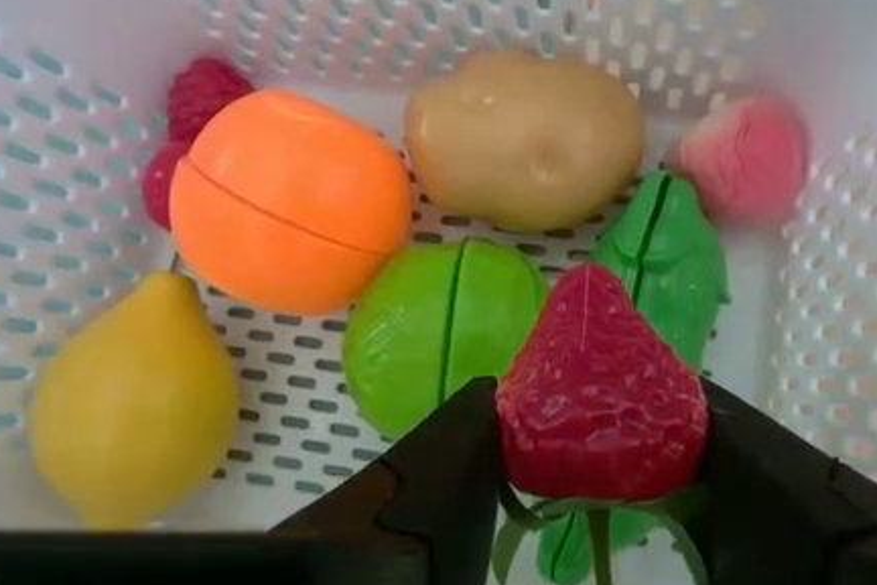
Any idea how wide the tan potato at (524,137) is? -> About 0.057 m
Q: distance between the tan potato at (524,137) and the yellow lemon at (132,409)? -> About 0.102 m
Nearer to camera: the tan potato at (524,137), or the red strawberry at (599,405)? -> The red strawberry
